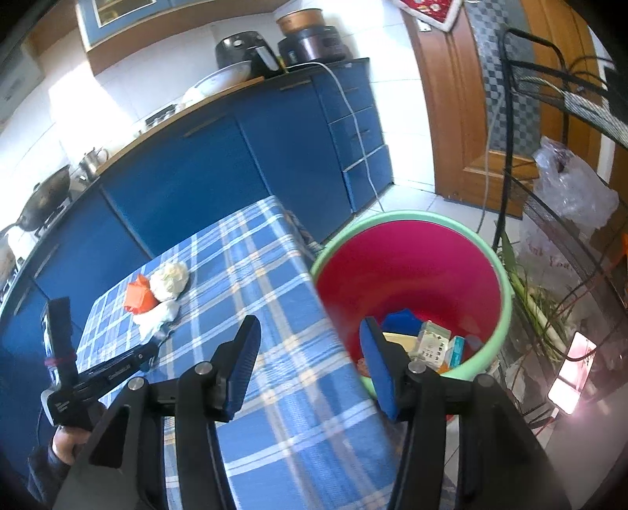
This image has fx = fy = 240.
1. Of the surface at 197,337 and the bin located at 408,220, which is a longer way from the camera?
the bin located at 408,220
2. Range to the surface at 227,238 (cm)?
39.1 cm
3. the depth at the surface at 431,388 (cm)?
6.2 cm
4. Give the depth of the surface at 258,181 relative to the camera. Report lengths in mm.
803 mm
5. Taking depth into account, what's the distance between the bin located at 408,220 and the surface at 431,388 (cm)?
28.6 cm
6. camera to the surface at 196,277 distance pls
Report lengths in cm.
34.0 cm
